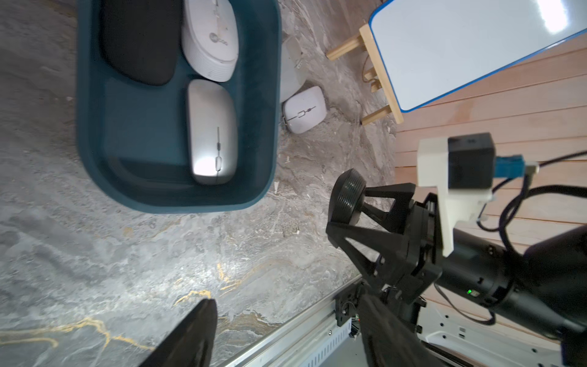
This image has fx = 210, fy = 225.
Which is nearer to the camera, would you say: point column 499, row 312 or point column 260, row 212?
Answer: point column 499, row 312
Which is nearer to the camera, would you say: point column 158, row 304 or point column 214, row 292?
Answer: point column 158, row 304
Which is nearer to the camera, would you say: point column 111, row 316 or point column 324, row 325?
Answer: point column 111, row 316
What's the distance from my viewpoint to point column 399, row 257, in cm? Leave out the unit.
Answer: 17.2
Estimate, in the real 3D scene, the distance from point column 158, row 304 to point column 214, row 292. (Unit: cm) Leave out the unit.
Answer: 6.1
